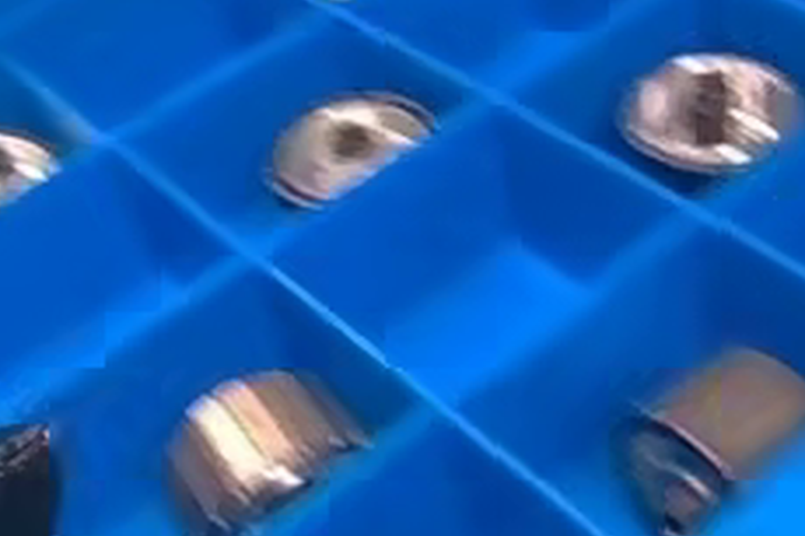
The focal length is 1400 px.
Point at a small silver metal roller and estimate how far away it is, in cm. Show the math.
Pixel: (729, 415)
Endpoints: (638, 497), (781, 362)
Apparent size = sqrt((781 - 638)^2 + (497 - 362)^2) = 197 px
Real size ≈ 3.4 cm
Depth = focal length * real size / apparent size = 1400 * 3.4 / 197 = 24.2 cm
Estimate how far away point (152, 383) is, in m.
0.258
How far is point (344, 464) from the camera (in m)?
0.241
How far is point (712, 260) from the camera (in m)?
0.250
